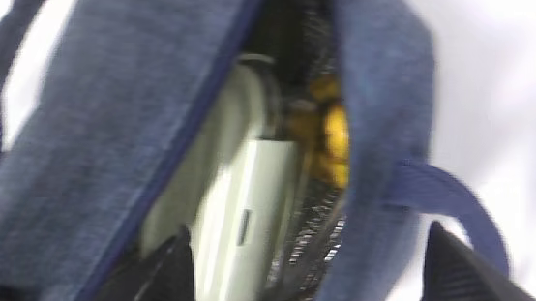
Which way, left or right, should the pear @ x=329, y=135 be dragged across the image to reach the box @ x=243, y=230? left
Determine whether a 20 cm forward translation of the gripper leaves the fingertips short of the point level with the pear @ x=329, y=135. No.
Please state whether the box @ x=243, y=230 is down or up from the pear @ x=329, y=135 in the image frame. down
